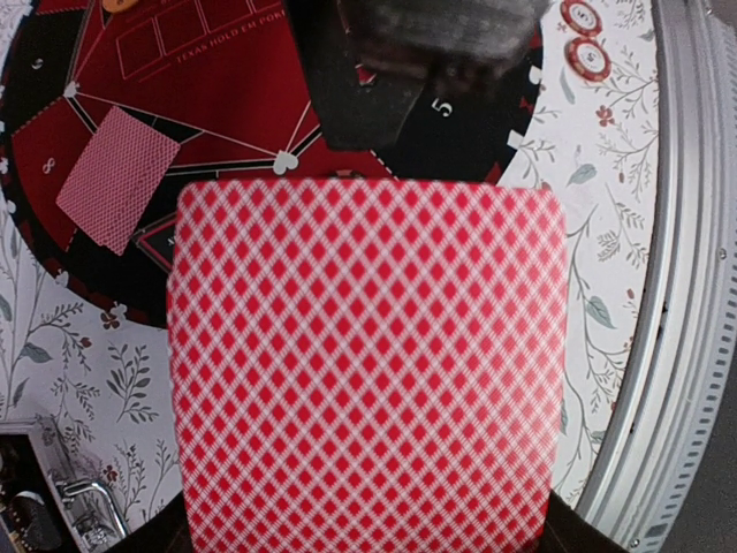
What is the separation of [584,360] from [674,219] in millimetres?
140

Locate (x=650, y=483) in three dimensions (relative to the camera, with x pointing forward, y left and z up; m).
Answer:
(0.248, -0.251, -0.187)

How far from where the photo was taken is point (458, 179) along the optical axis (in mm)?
242

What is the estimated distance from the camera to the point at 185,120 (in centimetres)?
23.7

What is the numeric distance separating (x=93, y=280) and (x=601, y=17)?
0.46 m

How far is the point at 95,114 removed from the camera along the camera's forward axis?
9.23 inches

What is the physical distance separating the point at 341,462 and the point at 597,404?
271mm

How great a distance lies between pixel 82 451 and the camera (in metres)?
0.24

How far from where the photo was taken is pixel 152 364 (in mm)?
239

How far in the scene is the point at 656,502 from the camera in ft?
0.81

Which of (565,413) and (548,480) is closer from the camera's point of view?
(548,480)

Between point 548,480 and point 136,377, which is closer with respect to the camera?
point 548,480

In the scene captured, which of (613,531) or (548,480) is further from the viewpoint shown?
(613,531)

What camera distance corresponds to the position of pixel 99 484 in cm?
22.7

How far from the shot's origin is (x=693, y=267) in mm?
248

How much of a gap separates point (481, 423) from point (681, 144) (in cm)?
34.2

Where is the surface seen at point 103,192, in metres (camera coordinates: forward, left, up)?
(0.235, 0.188, 0.056)
